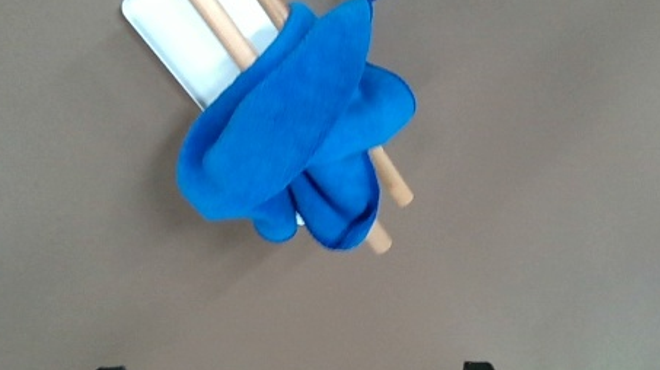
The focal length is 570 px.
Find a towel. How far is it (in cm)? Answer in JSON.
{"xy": [276, 150], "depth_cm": 34.4}
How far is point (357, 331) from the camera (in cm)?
55.7
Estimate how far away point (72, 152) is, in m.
0.439
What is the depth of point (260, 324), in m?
0.519
